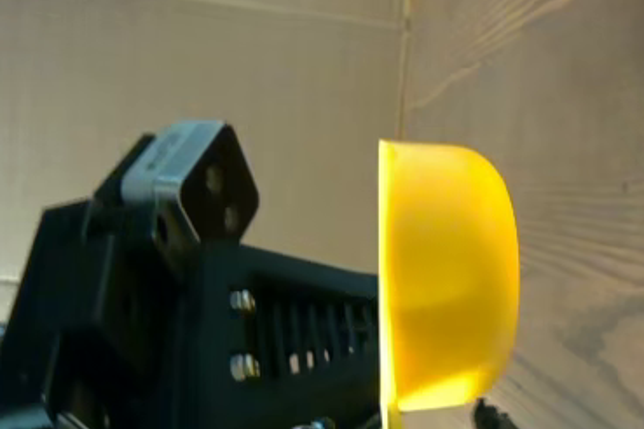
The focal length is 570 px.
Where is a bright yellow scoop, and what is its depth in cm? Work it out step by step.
Location: (447, 215)
Edge pixels: (381, 362), (505, 362)
Apparent size = 505 - 381 = 124 px
Physical size ~ 2.4 cm
Distance from the camera = focal length * physical size / apparent size = 570 * 2.4 / 124 = 11.0 cm
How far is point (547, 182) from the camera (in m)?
0.384
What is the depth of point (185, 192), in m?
0.178
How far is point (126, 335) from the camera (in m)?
0.124
